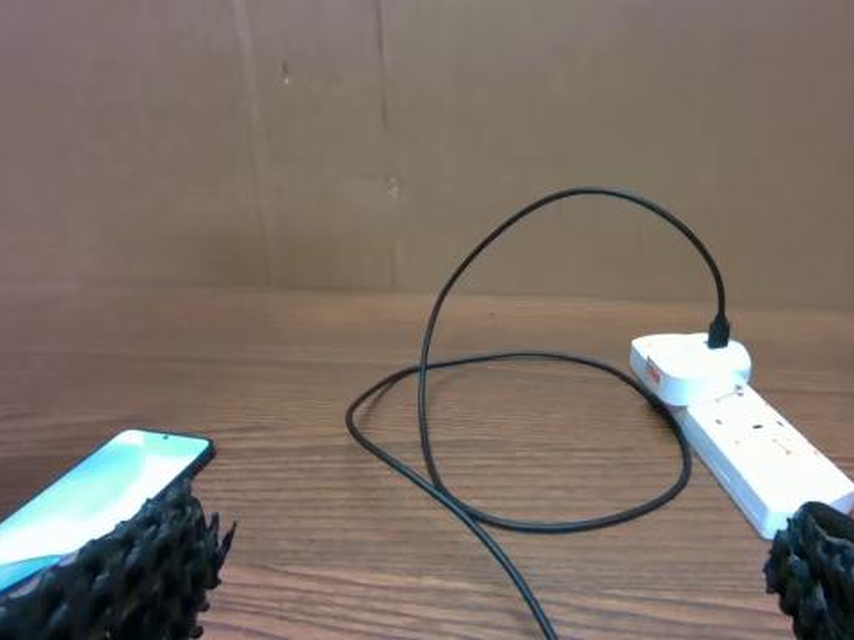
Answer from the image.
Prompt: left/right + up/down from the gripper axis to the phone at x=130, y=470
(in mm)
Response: left by 244 millimeters and down by 169 millimeters

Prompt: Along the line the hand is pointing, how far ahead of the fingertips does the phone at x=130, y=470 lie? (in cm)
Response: approximately 22 centimeters

